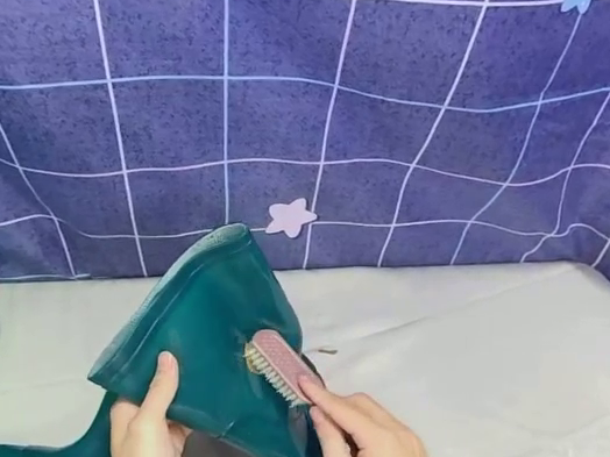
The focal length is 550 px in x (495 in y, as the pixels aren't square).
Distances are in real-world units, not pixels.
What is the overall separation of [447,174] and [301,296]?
25.0cm

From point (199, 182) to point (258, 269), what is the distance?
0.169 meters

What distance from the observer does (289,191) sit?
0.636 meters

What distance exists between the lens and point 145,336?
41.2 cm

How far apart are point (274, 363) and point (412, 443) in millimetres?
126

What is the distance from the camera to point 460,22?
44.5cm

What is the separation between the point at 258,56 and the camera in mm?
497

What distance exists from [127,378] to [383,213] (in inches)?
15.00

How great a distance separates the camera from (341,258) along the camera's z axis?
2.427 ft

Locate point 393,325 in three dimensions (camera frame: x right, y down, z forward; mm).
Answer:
(110, 132, 693)

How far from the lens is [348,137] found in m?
0.584

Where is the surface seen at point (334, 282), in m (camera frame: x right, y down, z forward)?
(0.038, 0.078, 0.734)

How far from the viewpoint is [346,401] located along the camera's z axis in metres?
0.448

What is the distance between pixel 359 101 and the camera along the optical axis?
545 mm

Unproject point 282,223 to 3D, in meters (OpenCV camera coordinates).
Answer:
(-0.027, -0.008, 0.674)

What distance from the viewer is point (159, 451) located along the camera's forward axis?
1.227ft
